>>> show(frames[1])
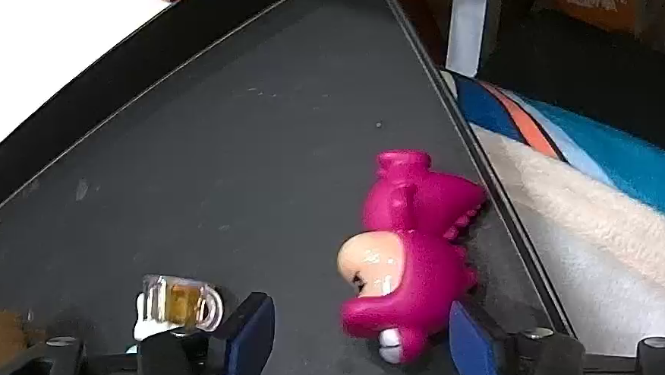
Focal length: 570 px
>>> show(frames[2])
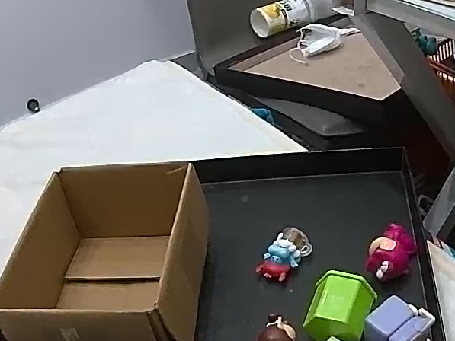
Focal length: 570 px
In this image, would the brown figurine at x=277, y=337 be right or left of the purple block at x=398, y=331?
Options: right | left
left

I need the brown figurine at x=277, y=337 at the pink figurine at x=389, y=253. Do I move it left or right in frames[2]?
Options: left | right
right

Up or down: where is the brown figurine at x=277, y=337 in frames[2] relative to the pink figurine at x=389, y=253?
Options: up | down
down

